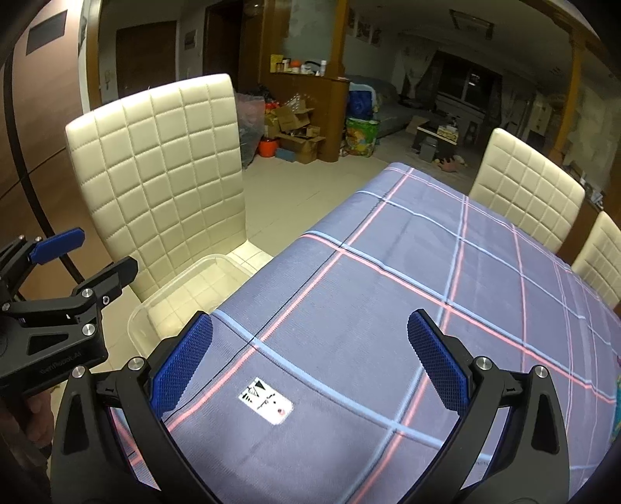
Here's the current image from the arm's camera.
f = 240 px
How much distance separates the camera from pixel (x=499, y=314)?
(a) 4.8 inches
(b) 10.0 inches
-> b
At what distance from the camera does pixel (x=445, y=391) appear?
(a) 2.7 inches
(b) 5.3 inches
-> a
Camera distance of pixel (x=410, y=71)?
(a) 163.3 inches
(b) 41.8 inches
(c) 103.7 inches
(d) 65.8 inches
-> a
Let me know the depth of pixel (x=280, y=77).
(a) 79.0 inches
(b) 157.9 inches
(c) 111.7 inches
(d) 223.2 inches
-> a
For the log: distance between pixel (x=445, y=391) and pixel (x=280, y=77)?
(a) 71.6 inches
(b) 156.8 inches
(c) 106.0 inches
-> c
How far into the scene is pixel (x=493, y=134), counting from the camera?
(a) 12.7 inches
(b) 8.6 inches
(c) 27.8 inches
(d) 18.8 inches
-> d
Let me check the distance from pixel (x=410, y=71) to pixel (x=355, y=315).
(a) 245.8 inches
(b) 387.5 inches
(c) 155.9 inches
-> a
